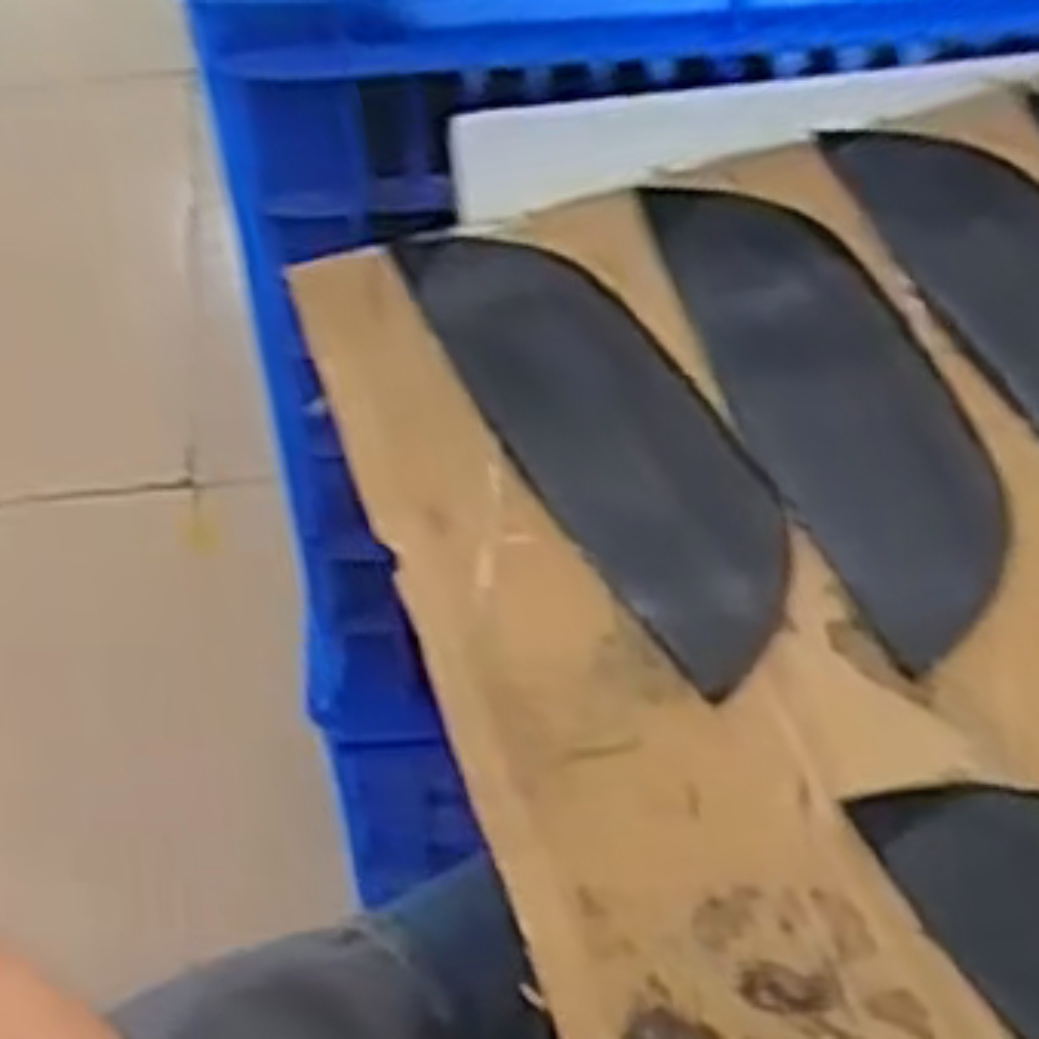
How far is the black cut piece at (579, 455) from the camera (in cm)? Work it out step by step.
Edge pixels: (402, 242), (749, 674)
Real size ≈ 13.0 cm
Size in the image = √((749 − 402)² + (674 − 242)²) = 554 px
Focal length ≈ 1810 px
Depth = focal length × real size / size in the image = 1810 × 13.0 / 554 = 42.5 cm
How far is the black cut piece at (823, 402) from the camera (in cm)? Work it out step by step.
Edge pixels: (645, 190), (943, 657)
Real size ≈ 12.9 cm
Size in the image = √((943 − 645)² + (657 − 190)²) = 554 px
Depth = focal length × real size / size in the image = 1810 × 12.9 / 554 = 42.1 cm
